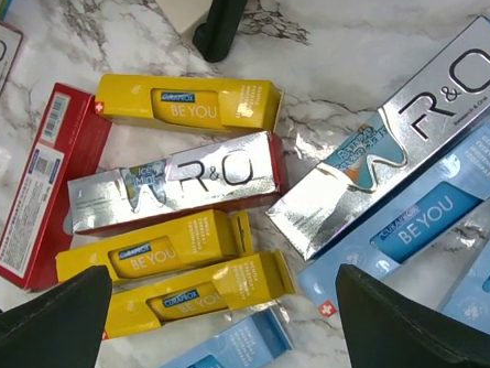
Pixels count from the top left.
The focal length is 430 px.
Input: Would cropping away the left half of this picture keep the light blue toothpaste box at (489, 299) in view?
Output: yes
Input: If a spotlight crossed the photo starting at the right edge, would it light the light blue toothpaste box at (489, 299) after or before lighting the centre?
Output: before
